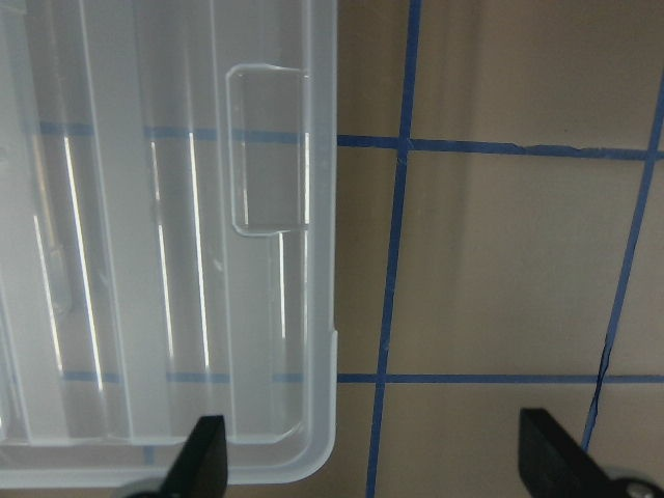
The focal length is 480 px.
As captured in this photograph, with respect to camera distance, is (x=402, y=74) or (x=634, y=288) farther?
(x=634, y=288)

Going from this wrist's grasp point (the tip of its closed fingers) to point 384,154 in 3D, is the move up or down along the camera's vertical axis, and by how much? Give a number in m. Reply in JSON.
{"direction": "up", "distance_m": 0.143}

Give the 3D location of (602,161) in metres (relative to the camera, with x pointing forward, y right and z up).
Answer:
(0.449, 0.250, 0.082)

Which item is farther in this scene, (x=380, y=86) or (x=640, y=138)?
(x=640, y=138)

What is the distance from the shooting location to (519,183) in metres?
0.449

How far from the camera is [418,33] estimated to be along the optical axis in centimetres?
40.6

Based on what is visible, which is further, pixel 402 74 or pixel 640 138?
pixel 640 138

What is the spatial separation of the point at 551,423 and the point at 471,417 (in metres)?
0.419

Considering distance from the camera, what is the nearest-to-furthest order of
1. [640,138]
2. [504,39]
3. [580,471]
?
[580,471] < [504,39] < [640,138]

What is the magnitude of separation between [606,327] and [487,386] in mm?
137

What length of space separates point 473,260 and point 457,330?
7.5 cm

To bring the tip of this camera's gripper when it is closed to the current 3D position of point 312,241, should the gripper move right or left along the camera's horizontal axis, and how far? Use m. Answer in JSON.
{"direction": "left", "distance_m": 0.024}

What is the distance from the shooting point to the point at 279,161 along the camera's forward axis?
16.50 inches

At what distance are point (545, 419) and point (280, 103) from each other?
0.336 m

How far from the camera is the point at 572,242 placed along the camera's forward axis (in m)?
0.470

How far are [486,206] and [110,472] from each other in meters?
0.376

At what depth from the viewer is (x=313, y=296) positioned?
288mm

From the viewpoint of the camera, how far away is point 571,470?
11.3 centimetres

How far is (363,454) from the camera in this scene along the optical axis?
52.4cm

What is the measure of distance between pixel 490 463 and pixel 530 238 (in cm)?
26.1

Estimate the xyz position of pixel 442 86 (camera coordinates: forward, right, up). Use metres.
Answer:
(0.420, 0.094, 0.141)

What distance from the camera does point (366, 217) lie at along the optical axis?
1.473ft

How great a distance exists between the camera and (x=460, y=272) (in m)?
0.471

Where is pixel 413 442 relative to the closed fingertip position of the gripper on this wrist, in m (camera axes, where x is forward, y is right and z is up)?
(0.364, 0.074, -0.152)

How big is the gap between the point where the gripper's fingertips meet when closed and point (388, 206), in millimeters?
306

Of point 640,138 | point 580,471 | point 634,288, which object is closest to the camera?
point 580,471

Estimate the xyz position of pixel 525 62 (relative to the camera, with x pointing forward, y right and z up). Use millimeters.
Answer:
(419, 166, 162)
